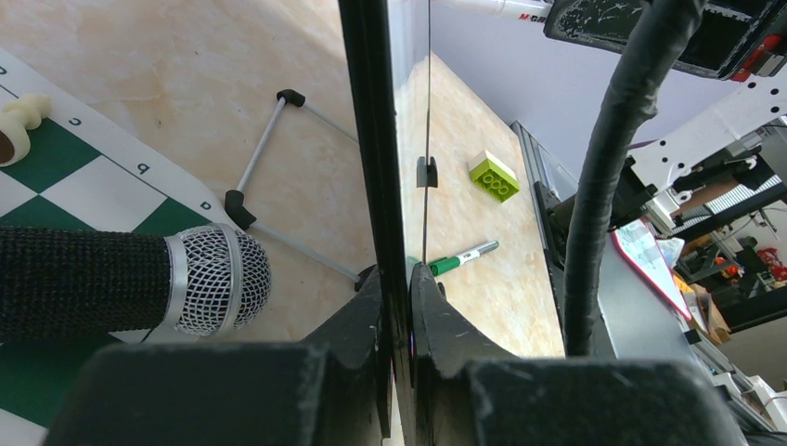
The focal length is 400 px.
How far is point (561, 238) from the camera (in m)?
0.610
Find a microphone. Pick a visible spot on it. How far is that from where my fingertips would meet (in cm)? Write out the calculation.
Where the fingertips would meet: pixel (400, 275), depth ≈ 14.9 cm
Microphone: pixel (91, 282), depth ≈ 13.9 cm
Ahead = object depth - fingertip depth = 13.9 - 14.9 = -1.0 cm
Right of the fingertips ≈ -10.8 cm
Down from the fingertips ≈ 0.2 cm
Total distance = sqrt(ahead^2 + right^2 + down^2) = sqrt((-1.0)^2 + (-10.8)^2 + 0.2^2) = 10.8 cm
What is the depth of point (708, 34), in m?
0.168
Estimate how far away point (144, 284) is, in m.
0.150
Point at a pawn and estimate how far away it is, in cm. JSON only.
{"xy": [25, 111], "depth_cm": 18.0}
